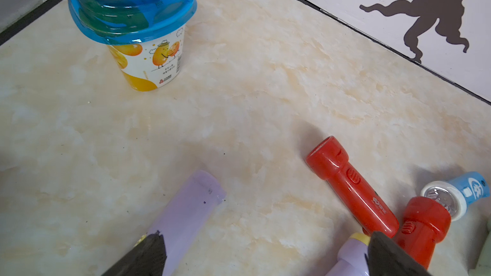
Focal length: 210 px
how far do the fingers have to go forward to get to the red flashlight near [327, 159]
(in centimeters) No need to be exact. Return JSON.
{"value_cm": 14}
